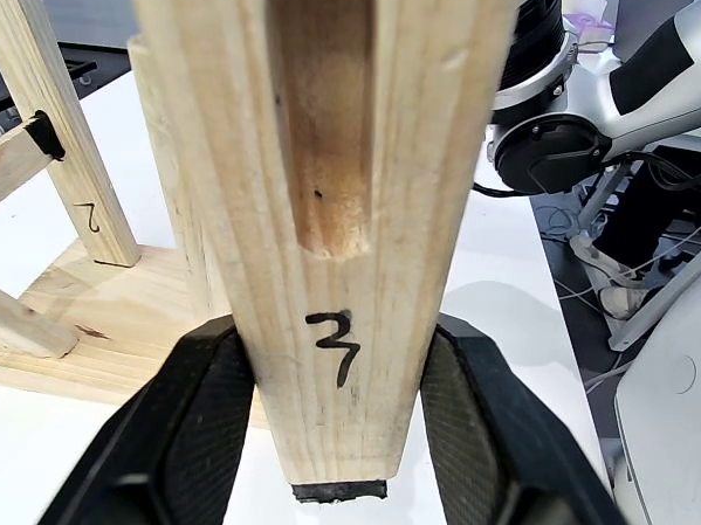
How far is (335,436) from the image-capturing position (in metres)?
0.099

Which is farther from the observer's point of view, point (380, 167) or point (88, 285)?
point (88, 285)

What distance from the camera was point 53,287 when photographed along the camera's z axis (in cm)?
28.0

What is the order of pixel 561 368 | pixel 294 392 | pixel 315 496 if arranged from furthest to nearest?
pixel 561 368 → pixel 315 496 → pixel 294 392

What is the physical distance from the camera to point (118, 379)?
232 mm

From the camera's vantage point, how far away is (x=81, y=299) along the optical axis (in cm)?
27.5

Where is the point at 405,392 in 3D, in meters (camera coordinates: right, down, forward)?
(0.014, 0.033, 0.087)

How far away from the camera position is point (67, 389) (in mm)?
233

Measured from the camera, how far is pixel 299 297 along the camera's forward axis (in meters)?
0.067

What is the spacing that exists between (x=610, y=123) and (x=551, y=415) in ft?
0.891

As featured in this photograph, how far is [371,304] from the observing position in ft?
0.226

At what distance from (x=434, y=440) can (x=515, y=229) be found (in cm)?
40.3

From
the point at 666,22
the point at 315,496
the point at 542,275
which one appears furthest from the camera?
the point at 542,275

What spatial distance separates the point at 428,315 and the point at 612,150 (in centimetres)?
27.1

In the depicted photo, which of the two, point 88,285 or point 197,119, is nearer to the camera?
point 197,119

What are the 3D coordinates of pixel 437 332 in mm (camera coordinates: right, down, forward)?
(20, 16, 80)

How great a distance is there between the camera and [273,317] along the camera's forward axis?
0.230 feet

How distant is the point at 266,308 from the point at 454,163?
1.67 inches

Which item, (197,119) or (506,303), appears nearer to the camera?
(197,119)

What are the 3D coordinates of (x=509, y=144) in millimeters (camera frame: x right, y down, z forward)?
(113, -83, 261)

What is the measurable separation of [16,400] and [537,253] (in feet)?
1.594

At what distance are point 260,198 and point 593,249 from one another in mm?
1442

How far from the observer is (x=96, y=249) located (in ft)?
0.964
